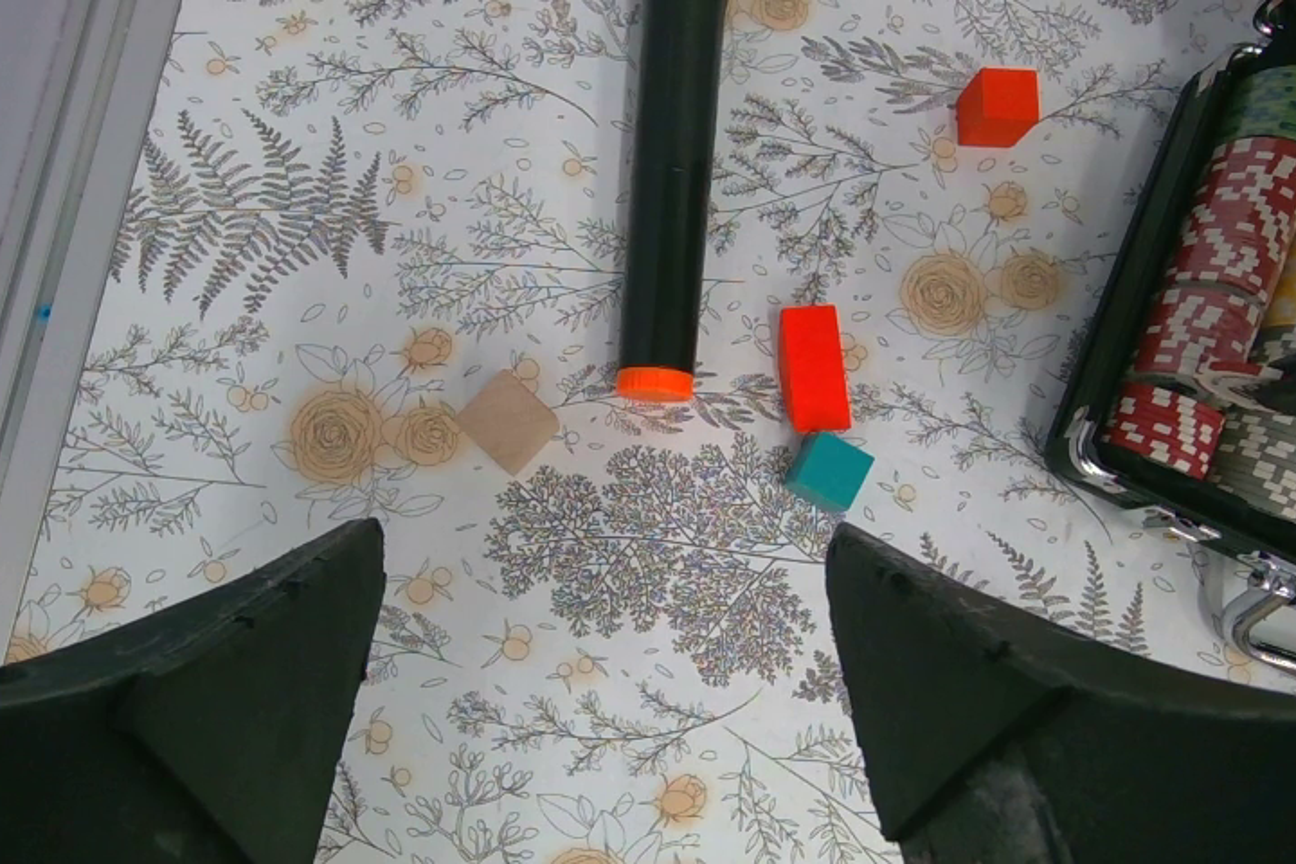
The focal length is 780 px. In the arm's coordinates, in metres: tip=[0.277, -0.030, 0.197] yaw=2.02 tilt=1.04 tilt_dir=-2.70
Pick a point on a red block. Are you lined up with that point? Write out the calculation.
Red block: pixel (810, 350)
Going straight down, the gripper lands at: (597, 557)
Offset right in the image ≈ 0.091 m
Offset up in the image ≈ 0.087 m
Image right, in the arm's axes = (cos(yaw), sin(yaw)) = (cos(2.02), sin(2.02)) = (-0.434, 0.901)
Image up, in the arm's axes = (-sin(yaw), cos(yaw)) = (-0.901, -0.434)
Move = offset right · image right + offset up · image up = 0.091 · (-0.434, 0.901) + 0.087 · (-0.901, -0.434) = (-0.118, 0.044) m
Goal = tip + move = (0.277, -0.030) + (-0.118, 0.044) = (0.159, 0.014) m
Distance to move = √((-0.118)² + 0.044²) = 0.126 m
Lined up (within 0.02 m)? 0.126 ≥ 0.02, so no
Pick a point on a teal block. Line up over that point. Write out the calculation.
Teal block: pixel (827, 476)
Going straight down, the gripper lands at: (597, 557)
Offset right in the image ≈ 0.093 m
Offset up in the image ≈ 0.032 m
Image right, in the arm's axes = (cos(yaw), sin(yaw)) = (cos(2.02), sin(2.02)) = (-0.434, 0.901)
Image up, in the arm's axes = (-sin(yaw), cos(yaw)) = (-0.901, -0.434)
Move = offset right · image right + offset up · image up = 0.093 · (-0.434, 0.901) + 0.032 · (-0.901, -0.434) = (-0.069, 0.070) m
Goal = tip + move = (0.277, -0.030) + (-0.069, 0.070) = (0.208, 0.040) m
Distance to move = √((-0.069)² + 0.070²) = 0.098 m
Lined up before the move (within 0.02 m)? 0.098 ≥ 0.02, so no
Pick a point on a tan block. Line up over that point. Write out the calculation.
Tan block: pixel (508, 422)
Going straight down, the gripper lands at: (597, 557)
Offset right in the image ≈ -0.036 m
Offset up in the image ≈ 0.054 m
Image right, in the arm's axes = (cos(yaw), sin(yaw)) = (cos(2.02), sin(2.02)) = (-0.434, 0.901)
Image up, in the arm's axes = (-sin(yaw), cos(yaw)) = (-0.901, -0.434)
Move = offset right · image right + offset up · image up = -0.036 · (-0.434, 0.901) + 0.054 · (-0.901, -0.434) = (-0.033, -0.056) m
Goal = tip + move = (0.277, -0.030) + (-0.033, -0.056) = (0.244, -0.086) m
Distance to move = √((-0.033)² + (-0.056)²) = 0.065 m
Lined up before the move (within 0.02 m)? 0.065 ≥ 0.02, so no
